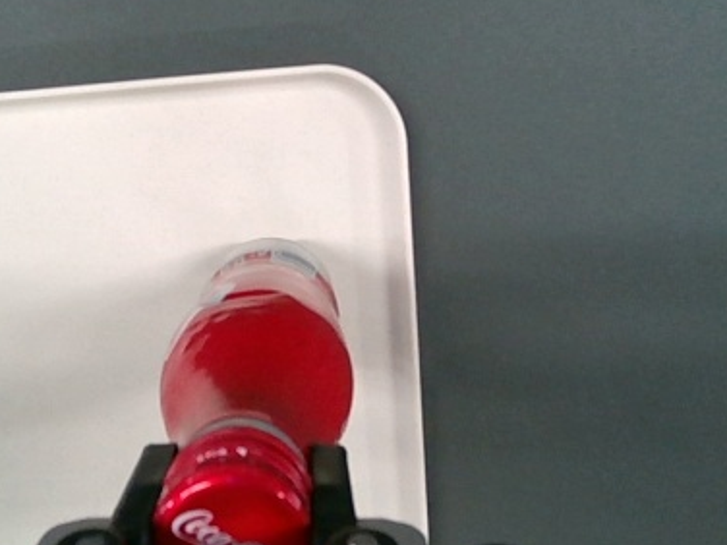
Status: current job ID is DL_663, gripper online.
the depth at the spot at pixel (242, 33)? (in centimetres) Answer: 30.1
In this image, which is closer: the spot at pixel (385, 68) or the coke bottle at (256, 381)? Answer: coke bottle at (256, 381)
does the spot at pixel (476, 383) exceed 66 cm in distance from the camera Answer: no
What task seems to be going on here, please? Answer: The gripper seems to be picking up or setting down a bottle on a tray.
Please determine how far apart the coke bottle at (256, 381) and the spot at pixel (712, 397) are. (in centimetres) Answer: 27.3
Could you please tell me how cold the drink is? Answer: I'm sorry, but I can't tell its temperature from a photo.
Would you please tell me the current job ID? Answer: The current job ID is DL_663.
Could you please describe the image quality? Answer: Slightly soft and grainy, but clear enough.
